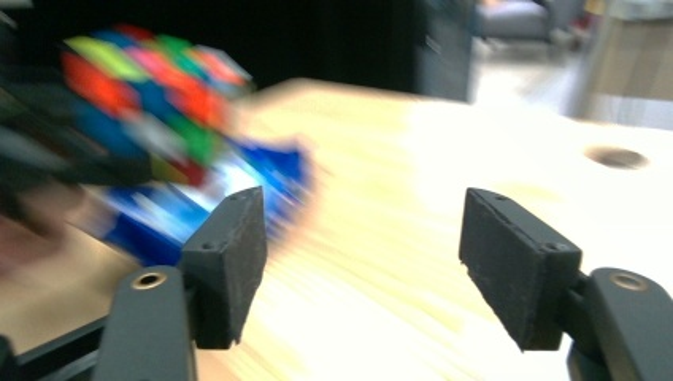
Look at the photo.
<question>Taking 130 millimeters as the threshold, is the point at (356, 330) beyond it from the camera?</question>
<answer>yes</answer>
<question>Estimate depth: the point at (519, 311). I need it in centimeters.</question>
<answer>roughly 7.4 centimeters</answer>
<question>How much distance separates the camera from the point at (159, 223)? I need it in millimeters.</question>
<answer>roughly 296 millimeters</answer>
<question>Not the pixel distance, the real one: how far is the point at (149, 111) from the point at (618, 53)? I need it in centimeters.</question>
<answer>roughly 158.7 centimeters</answer>
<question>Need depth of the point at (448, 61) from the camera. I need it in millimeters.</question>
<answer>roughly 1789 millimeters</answer>
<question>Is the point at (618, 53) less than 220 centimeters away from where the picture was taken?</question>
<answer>yes</answer>
